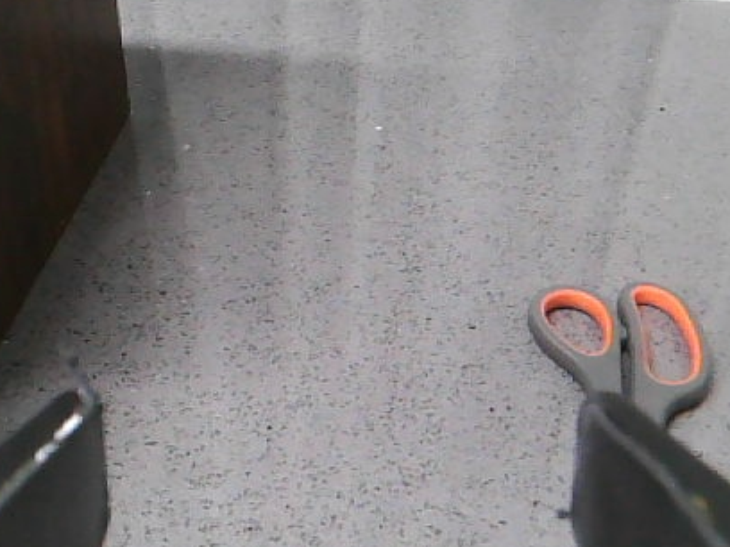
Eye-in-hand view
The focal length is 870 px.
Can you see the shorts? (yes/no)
No.
How distant is point (729, 426) from point (417, 374) in m? No need to be exact.
0.13 metres.
Need the closer of point (430, 43) and the scissors to the camera.
The scissors.
Please compare point (356, 42) and the worktop near (399, 159) and say which is nearer to the camera.
The worktop near (399, 159).
Depth of point (326, 490) from the viewer in m? No need to be exact.
0.34 metres.
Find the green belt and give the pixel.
No green belt in view, so I can't say.
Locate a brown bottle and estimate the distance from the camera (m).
This photo doesn't show any brown bottle.
